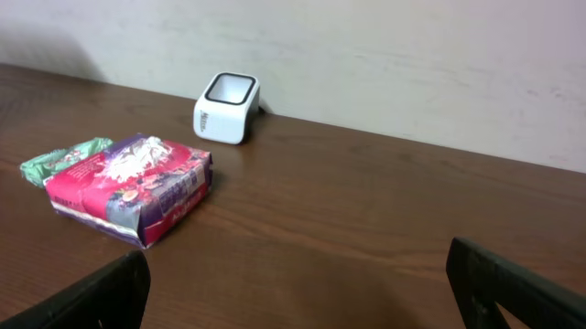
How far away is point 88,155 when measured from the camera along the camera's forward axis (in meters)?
0.344

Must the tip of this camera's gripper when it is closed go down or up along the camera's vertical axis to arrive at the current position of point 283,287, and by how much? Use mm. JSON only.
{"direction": "down", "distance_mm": 81}

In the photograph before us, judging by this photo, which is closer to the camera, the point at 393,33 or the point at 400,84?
the point at 393,33

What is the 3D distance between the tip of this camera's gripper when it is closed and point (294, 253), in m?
0.226

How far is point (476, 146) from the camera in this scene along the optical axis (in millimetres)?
564

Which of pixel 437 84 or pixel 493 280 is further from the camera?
pixel 437 84

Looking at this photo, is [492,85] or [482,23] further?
[492,85]

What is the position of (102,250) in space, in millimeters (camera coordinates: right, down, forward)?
(-185, 86, 289)

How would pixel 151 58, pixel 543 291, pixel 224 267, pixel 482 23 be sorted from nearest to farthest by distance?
pixel 543 291 → pixel 224 267 → pixel 482 23 → pixel 151 58

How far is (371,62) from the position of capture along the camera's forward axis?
0.530 m

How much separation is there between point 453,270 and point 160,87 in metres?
0.681

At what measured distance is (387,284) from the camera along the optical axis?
11.46 inches

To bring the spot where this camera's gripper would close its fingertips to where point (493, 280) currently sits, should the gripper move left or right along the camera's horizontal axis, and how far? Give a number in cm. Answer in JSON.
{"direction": "right", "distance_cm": 5.2}

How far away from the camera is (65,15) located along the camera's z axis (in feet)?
2.022

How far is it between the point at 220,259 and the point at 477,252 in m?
0.258

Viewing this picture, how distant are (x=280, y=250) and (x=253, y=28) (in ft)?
1.372

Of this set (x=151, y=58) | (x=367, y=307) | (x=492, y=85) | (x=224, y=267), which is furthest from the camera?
(x=151, y=58)

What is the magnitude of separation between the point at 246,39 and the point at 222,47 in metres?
0.052

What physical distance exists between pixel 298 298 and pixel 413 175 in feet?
0.980

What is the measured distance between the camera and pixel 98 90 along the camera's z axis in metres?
0.629

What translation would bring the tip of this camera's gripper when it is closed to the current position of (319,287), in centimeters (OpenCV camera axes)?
(2.7, 8.3, 18.6)

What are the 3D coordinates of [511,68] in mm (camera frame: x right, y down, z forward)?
(368, -157, 489)

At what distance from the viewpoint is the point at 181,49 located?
23.52 inches

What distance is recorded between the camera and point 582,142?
522 millimetres

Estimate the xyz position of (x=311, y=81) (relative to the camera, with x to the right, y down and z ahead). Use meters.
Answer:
(0.041, -0.157, 0.572)

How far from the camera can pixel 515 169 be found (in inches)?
20.96

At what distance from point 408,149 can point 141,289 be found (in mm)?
539
